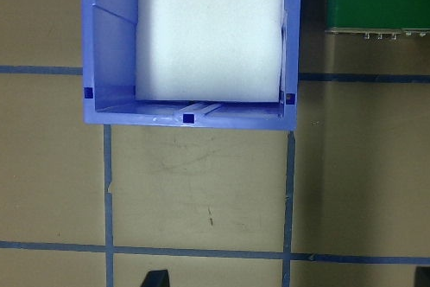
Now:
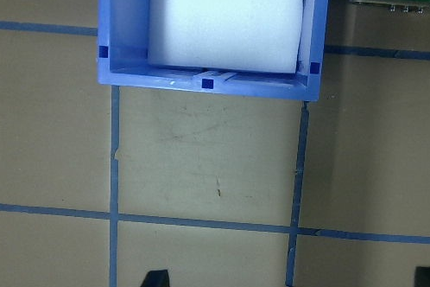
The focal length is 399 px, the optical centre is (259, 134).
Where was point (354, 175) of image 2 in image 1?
[343, 199]
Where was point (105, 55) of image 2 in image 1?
[90, 96]
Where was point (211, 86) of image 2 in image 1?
[192, 121]
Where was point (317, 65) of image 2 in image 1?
[292, 96]
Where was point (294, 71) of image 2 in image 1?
[277, 100]
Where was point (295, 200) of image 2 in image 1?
[287, 226]
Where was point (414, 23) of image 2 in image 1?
[392, 48]
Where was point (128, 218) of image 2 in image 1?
[123, 250]
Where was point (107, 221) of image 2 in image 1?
[103, 254]
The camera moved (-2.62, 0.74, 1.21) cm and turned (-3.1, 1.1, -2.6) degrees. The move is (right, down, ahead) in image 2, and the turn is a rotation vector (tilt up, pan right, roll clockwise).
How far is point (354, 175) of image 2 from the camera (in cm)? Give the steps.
Match in image 1: (343, 199)
Lens distortion: small
Corrected for the turn = (343, 199) rotated by (3.1, -1.1, 2.6) degrees = (332, 180)
Disparity in x = 332 − 354 = -22 px
Pixels from centre = 332 − 259 = 73 px
Depth = (focal length × move right − pixels from centre × move ahead) ÷ disparity = (399 × (-2.62) − 73 × 1.21) ÷ (-22) = (-1045.38 − 88.33) ÷ (-22) = -1133.71 ÷ (-22) = 51.5 cm
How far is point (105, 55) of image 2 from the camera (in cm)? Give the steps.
Match in image 1: (90, 96)
Lens distortion: small
Corrected for the turn = (90, 96) rotated by (3.1, -1.1, 2.6) degrees = (82, 66)
Disparity in x = 82 − 105 = -23 px
Pixels from centre = 82 − 259 = -177 px
Depth = (focal length × move right − pixels from centre × move ahead) ÷ disparity = (399 × (-2.62) − (-177) × 1.21) ÷ (-23) = (-1045.38 − (-214.17)) ÷ (-23) = -831.21 ÷ (-23) = 36.1 cm
